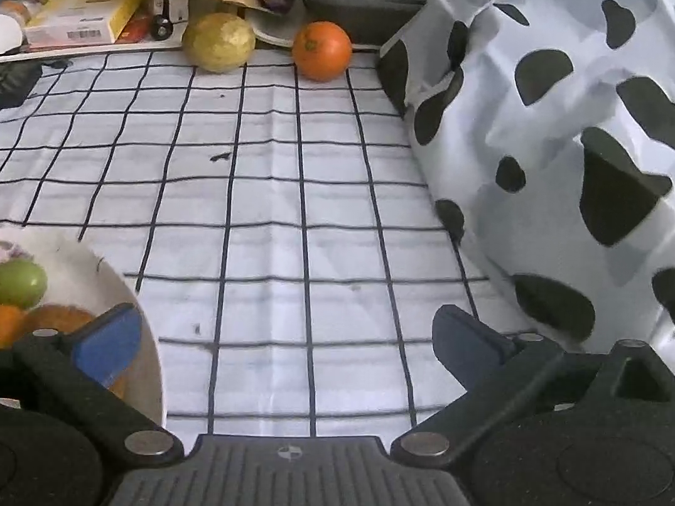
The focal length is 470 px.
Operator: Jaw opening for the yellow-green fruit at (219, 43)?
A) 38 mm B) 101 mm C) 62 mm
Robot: C)
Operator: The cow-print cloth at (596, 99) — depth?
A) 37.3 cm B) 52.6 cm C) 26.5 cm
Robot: C)
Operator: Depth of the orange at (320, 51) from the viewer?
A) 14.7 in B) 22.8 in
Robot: A)
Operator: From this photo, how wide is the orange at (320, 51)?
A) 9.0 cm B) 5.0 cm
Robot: B)
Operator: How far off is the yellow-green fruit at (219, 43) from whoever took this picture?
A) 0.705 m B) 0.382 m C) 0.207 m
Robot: B)
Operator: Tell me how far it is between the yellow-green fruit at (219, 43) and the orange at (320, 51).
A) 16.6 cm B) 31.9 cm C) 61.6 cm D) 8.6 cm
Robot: D)
